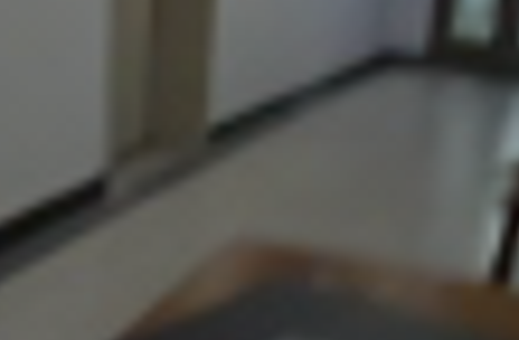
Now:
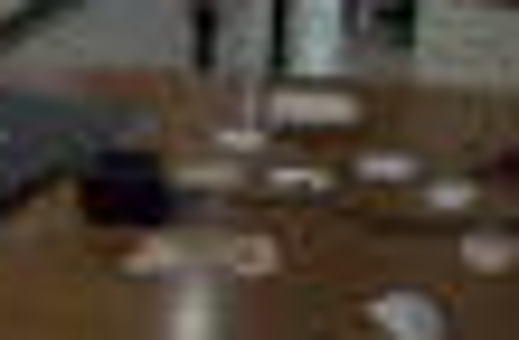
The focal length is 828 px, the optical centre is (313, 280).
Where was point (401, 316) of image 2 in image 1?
out of view
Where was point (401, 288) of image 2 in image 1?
out of view
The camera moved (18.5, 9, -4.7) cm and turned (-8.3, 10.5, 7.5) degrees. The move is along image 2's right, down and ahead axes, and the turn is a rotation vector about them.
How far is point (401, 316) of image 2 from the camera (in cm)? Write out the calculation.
Same point in image 1: out of view, so can't triangulate
Depth: about 40.8 cm
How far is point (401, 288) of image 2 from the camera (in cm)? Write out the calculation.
Same point in image 1: out of view, so can't triangulate
Depth: about 43.2 cm
